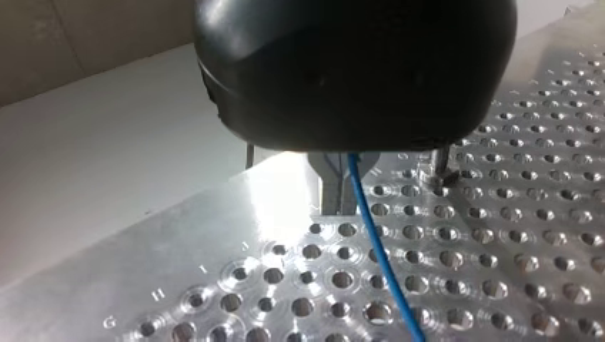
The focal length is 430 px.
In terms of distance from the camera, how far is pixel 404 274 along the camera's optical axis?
17.2 cm

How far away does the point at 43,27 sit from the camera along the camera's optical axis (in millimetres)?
1883

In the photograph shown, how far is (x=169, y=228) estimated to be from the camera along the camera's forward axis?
0.671ft

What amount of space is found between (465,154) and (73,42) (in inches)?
86.14

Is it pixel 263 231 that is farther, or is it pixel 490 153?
pixel 490 153

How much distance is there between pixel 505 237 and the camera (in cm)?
18.2

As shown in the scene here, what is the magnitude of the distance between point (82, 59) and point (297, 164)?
216.3cm

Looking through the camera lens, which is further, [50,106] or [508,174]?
[50,106]

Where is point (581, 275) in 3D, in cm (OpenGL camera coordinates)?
(10.3, -3.4, -16.3)

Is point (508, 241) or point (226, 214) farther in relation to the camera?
point (226, 214)

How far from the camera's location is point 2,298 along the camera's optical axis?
7.13 inches

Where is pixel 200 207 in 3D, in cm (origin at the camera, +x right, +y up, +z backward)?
(-5.3, -1.1, -21.5)

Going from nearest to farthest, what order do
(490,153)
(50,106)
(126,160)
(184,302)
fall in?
(184,302) < (490,153) < (126,160) < (50,106)

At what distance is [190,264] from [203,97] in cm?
173.5

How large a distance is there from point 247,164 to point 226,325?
48.31 inches

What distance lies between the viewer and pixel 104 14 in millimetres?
2010

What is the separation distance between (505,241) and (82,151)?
1.669 m

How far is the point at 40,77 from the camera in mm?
1967

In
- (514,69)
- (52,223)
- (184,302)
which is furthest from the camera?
(52,223)

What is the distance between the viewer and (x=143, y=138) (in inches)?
63.36

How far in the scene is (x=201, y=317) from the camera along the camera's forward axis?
0.165m

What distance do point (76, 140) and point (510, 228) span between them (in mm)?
1762

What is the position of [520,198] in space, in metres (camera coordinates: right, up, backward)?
(0.097, -0.007, -0.199)
